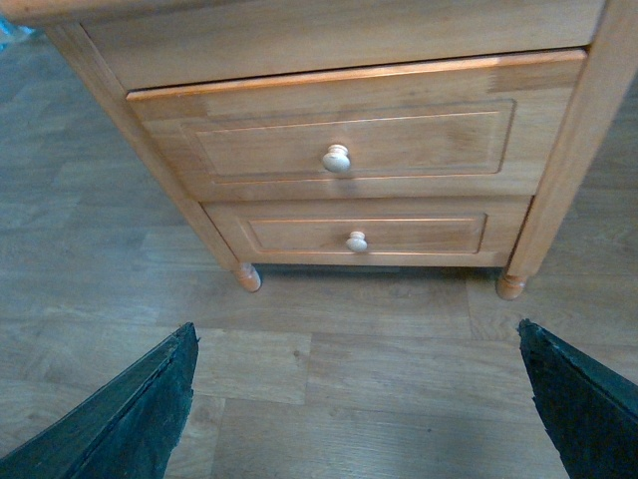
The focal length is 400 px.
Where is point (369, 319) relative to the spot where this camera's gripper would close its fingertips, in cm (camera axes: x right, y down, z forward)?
(6.9, 9.4, 51.6)

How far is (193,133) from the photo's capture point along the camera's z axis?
37.8cm

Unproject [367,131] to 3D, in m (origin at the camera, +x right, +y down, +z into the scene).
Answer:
(0.042, -0.099, 0.347)

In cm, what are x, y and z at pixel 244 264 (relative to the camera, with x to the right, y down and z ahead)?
(-11.6, 3.2, 61.5)

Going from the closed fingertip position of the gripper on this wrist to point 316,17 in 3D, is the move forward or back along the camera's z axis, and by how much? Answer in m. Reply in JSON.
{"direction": "forward", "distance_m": 0.173}

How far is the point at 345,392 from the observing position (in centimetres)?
56.1

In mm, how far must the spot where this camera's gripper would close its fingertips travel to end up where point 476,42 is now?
258

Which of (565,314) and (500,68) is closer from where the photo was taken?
(500,68)

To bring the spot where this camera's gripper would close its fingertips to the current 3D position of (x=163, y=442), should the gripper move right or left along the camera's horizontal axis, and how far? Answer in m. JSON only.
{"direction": "left", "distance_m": 0.040}

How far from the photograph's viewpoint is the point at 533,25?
259 millimetres

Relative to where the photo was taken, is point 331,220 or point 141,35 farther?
point 331,220

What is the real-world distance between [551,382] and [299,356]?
54.3 centimetres

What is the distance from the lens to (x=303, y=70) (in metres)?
0.312

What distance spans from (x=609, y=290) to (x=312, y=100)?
1.705ft

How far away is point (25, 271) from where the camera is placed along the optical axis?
0.827 m

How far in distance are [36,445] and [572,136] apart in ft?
1.255

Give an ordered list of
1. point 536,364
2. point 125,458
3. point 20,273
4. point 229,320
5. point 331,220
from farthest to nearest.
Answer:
point 20,273 > point 229,320 > point 331,220 > point 536,364 > point 125,458

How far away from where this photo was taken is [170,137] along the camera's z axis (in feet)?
1.271

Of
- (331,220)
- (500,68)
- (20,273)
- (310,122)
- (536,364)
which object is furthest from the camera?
(20,273)

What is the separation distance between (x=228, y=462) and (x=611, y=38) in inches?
23.79

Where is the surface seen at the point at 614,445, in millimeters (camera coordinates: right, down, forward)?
(54, 36, 71)

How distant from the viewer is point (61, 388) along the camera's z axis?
0.656 metres

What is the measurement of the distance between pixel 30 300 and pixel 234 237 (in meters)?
0.534

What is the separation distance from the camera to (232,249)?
56.9 centimetres

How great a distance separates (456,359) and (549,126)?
35.2cm

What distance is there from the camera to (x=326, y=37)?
0.285 m

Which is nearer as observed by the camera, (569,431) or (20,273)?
(569,431)
